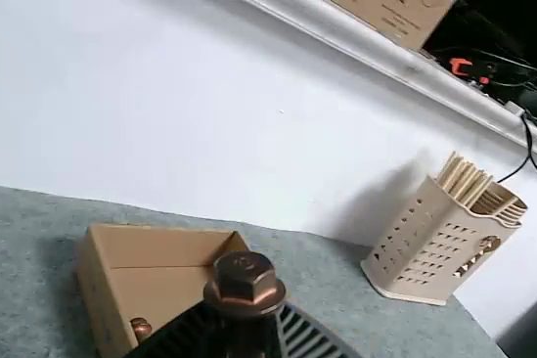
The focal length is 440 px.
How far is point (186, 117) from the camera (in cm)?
44.3
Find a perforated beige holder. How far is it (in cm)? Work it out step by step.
Position in the image: (441, 245)
Edge pixels: (382, 294), (494, 181)
Apparent size = √((494 - 382)² + (294 - 181)²) = 159 px
True size ≈ 20.6 cm
Distance from the camera = focal length · true size / apparent size = 440 · 20.6 / 159 = 57.0 cm
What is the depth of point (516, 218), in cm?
57.4
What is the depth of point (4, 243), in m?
0.366
